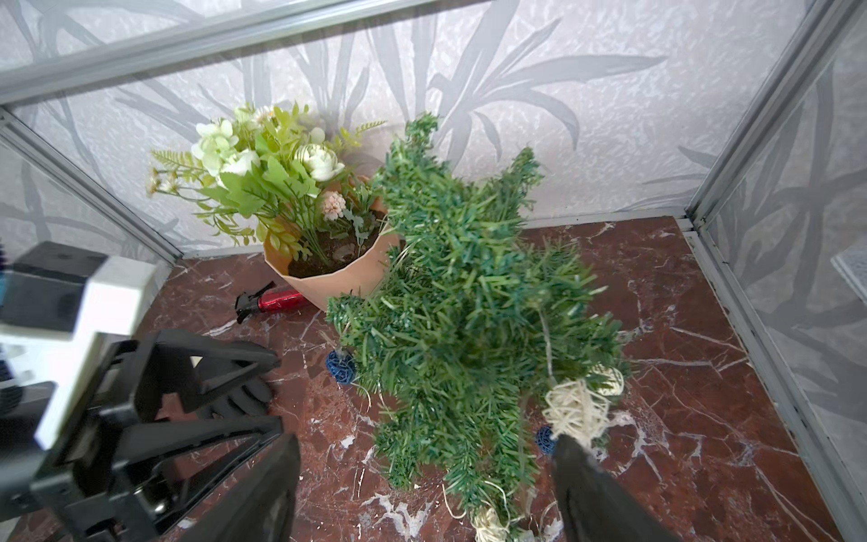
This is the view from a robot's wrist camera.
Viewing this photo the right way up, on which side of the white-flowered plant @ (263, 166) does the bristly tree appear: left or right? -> right
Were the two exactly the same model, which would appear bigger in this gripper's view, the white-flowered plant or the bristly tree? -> the bristly tree
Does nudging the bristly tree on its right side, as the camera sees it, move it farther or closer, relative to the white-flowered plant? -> closer
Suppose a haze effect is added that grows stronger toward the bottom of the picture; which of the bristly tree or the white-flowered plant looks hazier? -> the bristly tree
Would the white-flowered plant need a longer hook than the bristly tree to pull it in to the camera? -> yes
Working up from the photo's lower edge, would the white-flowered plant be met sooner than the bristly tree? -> no
